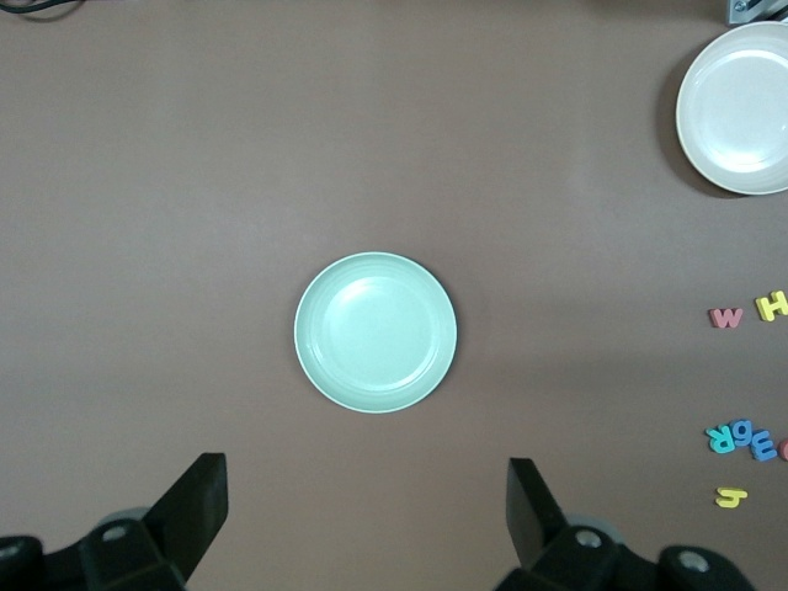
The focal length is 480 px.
The approach-axis offset between the TCP and the round pale mint-green shallow plate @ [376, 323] is 44.1 cm.
